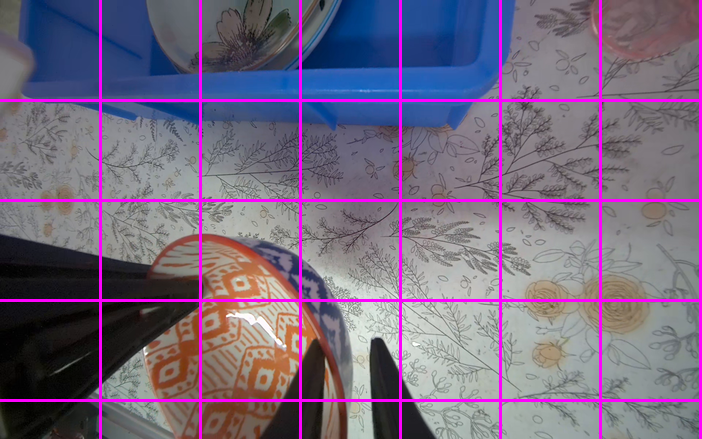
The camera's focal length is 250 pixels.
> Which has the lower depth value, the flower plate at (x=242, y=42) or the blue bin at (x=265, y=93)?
the blue bin
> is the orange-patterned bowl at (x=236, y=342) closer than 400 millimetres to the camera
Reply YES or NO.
YES
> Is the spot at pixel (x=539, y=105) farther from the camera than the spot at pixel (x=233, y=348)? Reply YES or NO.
YES
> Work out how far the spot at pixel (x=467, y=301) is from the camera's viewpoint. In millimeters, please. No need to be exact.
202 millimetres
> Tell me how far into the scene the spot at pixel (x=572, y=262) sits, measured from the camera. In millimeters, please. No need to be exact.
182 millimetres
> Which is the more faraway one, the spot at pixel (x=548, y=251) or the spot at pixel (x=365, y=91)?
the spot at pixel (x=548, y=251)
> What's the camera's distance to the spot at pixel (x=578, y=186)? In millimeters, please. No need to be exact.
180 millimetres
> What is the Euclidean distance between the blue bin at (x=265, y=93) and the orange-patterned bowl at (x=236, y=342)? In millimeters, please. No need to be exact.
141 millimetres
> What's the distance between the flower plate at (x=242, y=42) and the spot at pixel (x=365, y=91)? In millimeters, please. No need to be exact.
155 millimetres
